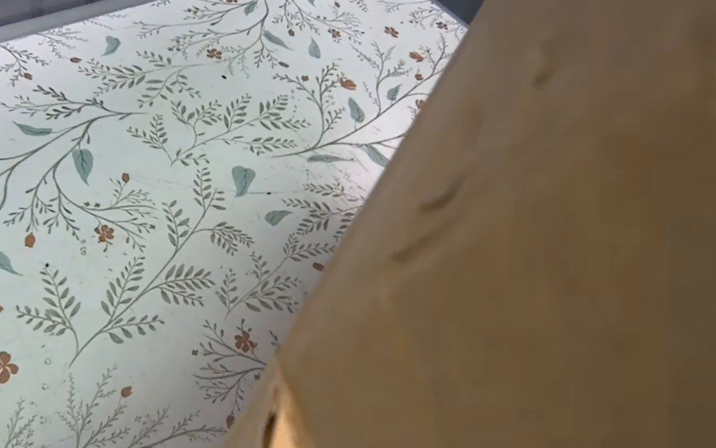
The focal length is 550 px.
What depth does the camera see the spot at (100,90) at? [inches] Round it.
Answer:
16
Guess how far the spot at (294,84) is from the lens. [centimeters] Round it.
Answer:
51
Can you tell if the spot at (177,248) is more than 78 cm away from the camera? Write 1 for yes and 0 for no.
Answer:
0
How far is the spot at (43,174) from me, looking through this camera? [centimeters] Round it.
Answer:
34
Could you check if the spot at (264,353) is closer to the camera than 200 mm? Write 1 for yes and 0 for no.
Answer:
0
